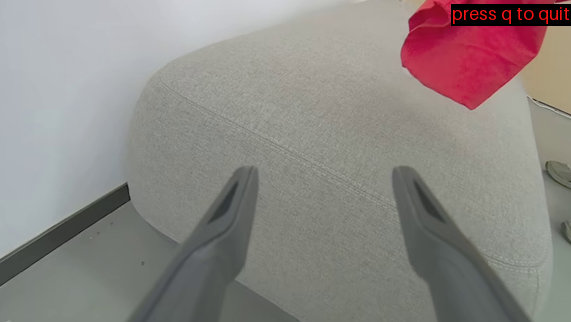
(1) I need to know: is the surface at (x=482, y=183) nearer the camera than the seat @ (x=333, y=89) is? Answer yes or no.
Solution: yes
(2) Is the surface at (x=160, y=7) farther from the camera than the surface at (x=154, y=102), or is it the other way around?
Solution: surface at (x=160, y=7)
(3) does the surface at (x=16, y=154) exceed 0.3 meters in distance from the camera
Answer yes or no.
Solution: yes
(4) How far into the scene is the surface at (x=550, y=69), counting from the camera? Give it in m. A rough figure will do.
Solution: 1.44
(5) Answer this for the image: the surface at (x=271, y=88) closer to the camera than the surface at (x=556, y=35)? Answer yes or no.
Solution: yes
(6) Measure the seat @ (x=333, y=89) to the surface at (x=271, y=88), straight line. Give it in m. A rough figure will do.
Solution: 0.08
